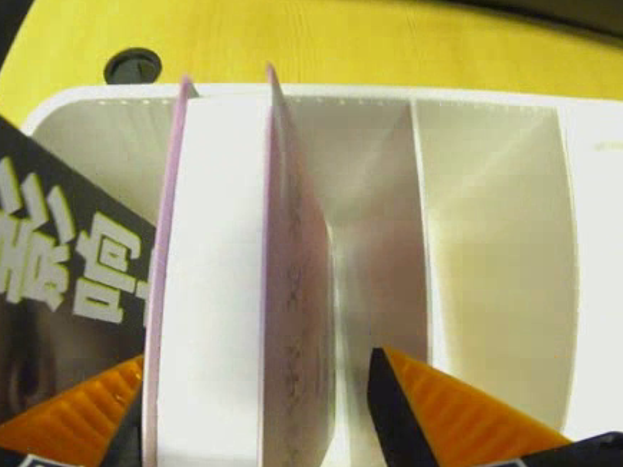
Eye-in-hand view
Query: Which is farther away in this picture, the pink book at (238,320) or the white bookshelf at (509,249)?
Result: That would be the white bookshelf.
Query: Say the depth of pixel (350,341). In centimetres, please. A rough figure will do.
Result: I'd estimate 31 cm.
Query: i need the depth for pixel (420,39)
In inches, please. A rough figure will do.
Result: I'd estimate 15 in.
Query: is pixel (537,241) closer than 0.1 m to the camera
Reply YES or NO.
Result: NO
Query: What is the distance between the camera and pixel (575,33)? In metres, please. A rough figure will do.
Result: Pixel (575,33) sits about 0.44 m away.
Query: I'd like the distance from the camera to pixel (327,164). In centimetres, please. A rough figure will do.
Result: Somewhere near 23 cm.
